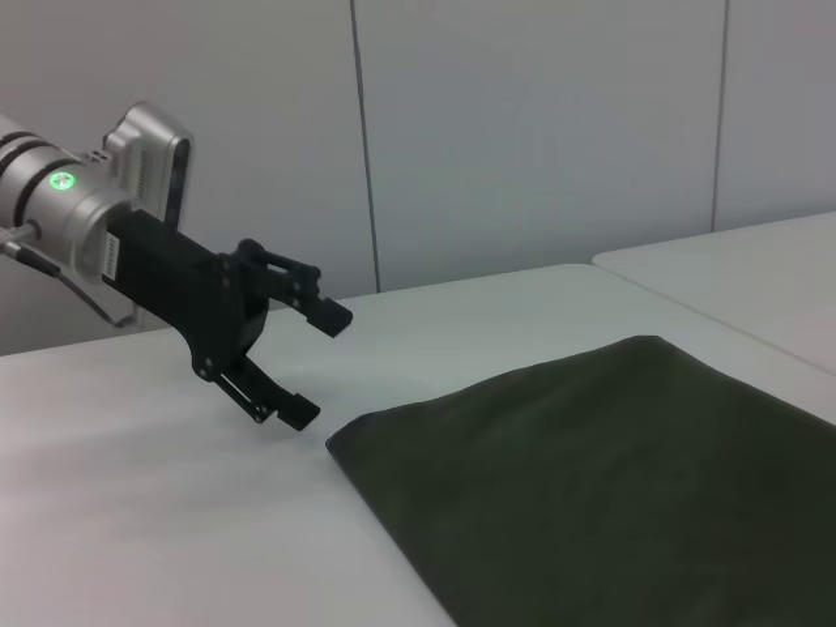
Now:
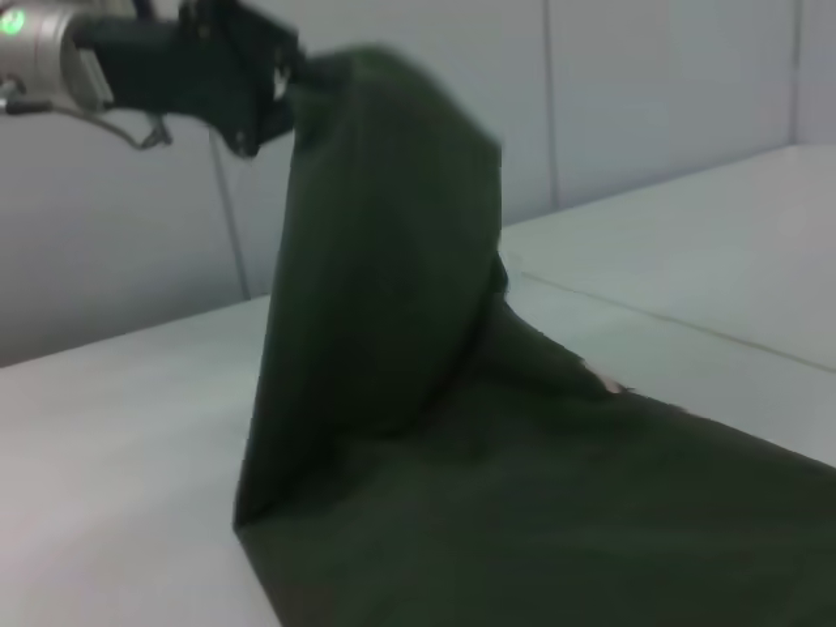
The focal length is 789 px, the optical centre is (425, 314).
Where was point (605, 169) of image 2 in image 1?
[774, 190]
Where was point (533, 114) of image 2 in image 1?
[702, 125]
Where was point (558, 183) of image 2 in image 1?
[719, 201]
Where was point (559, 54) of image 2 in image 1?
[740, 62]
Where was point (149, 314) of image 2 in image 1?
hidden
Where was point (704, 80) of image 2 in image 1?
out of view
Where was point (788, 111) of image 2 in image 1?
out of view
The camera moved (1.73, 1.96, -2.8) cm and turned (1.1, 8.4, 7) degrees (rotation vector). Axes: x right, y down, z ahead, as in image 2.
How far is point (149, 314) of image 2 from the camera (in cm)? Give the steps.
In image 1: hidden, so can't triangulate
Estimated depth ≈ 80.1 cm
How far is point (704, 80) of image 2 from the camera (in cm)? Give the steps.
In image 1: out of view, so can't triangulate
Estimated depth ≈ 102.5 cm
